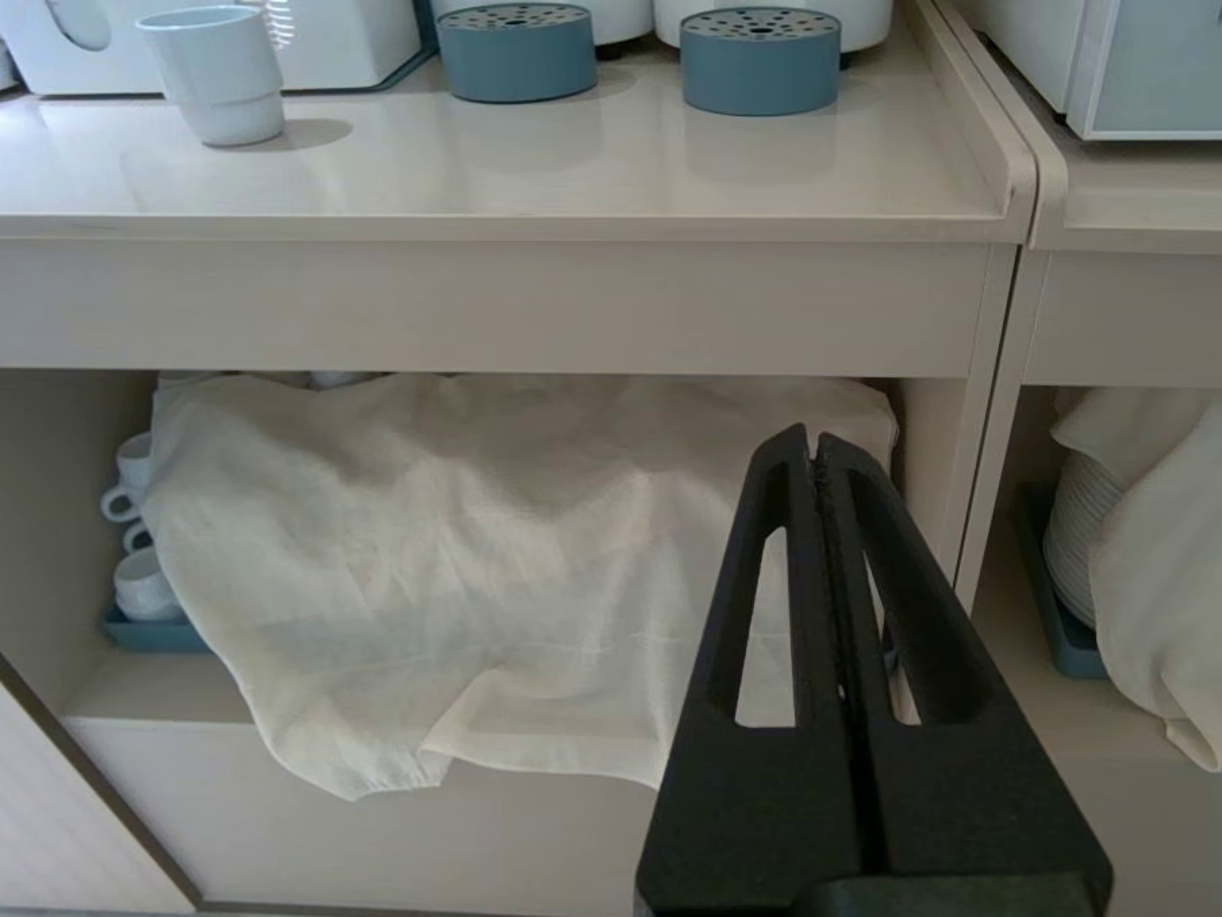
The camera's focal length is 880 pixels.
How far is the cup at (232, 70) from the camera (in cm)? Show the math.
Actual size ≈ 7.3 cm
Edge pixels: (166, 92), (276, 56)
Apparent size = √((276 − 166)² + (92 − 56)²) = 116 px
Distance = focal length × actual size ÷ apparent size = 880 × 7.3 ÷ 116 = 55.4 cm
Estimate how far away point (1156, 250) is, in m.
0.477
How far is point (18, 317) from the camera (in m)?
0.549
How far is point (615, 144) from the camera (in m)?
0.589
